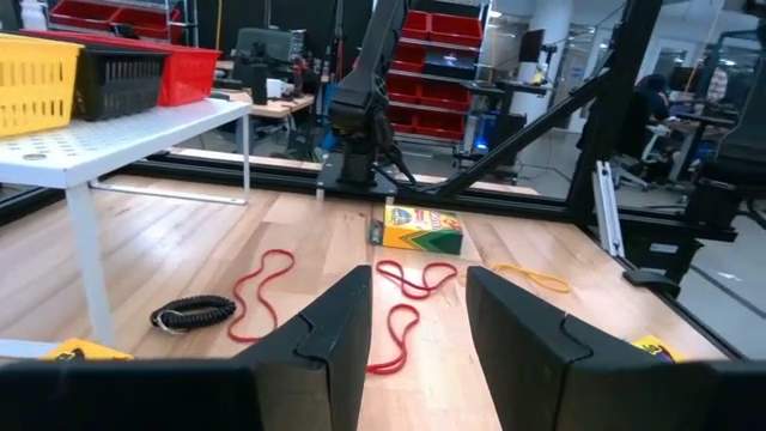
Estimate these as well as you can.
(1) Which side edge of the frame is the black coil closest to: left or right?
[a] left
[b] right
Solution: a
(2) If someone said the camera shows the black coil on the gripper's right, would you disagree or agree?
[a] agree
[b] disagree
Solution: b
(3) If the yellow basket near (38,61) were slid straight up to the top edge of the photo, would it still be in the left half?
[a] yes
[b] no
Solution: a
